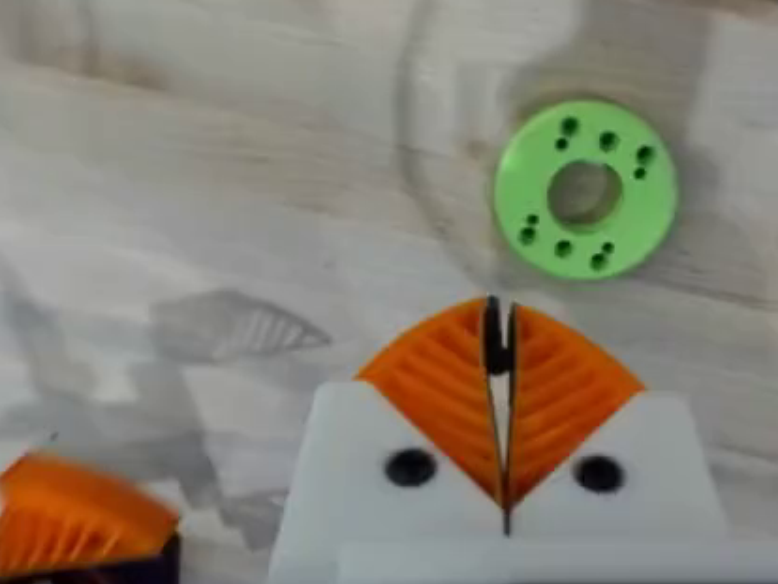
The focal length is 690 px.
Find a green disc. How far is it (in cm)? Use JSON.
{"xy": [589, 132], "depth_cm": 32.5}
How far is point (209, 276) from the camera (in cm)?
39.1
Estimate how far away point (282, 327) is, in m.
0.40
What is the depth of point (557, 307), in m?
0.38
